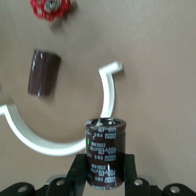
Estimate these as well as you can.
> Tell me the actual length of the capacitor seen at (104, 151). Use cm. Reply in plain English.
The estimated length of the capacitor seen at (104, 151) is 5.1 centimeters.
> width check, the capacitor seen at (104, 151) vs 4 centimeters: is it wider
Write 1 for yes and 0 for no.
0
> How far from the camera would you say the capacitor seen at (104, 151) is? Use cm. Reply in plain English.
The z-distance from the camera to the capacitor seen at (104, 151) is 14.6 centimeters.
